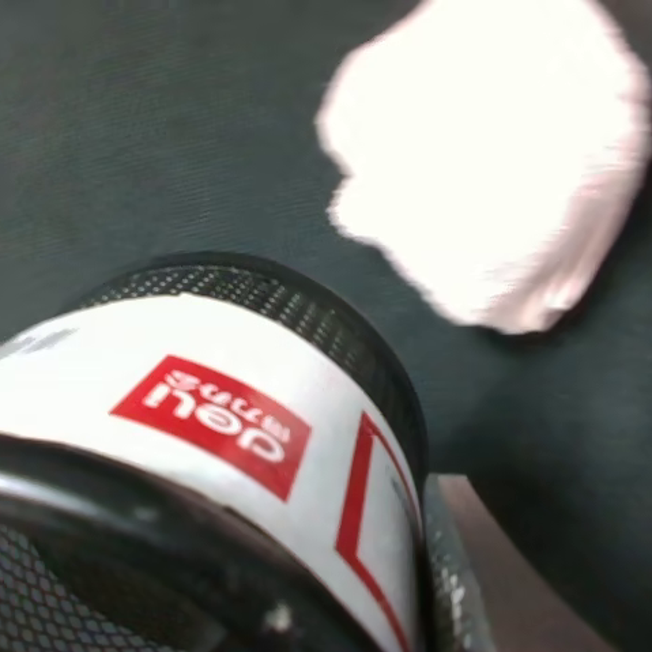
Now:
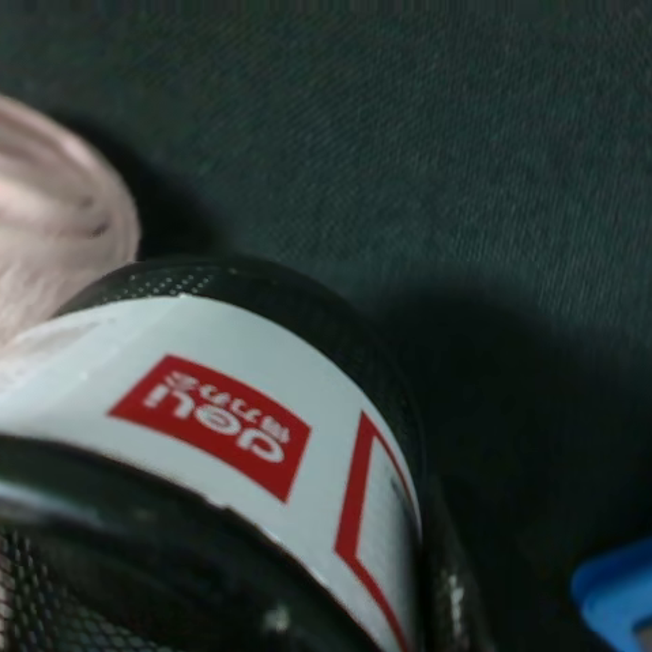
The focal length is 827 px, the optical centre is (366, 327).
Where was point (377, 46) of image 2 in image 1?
out of view
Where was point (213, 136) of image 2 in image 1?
out of view
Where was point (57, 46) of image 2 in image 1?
out of view
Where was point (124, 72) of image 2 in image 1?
out of view
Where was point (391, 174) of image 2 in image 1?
out of view
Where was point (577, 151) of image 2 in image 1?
out of view
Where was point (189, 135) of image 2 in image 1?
out of view
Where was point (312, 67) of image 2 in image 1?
out of view
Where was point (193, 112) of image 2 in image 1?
out of view
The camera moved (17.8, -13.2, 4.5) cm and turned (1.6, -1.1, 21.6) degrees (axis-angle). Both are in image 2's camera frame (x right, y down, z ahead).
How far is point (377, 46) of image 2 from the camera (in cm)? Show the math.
Same point in image 1: out of view, so can't triangulate
Estimated depth ≈ 22.8 cm
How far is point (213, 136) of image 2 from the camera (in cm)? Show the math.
Same point in image 1: out of view, so can't triangulate
Estimated depth ≈ 23.6 cm
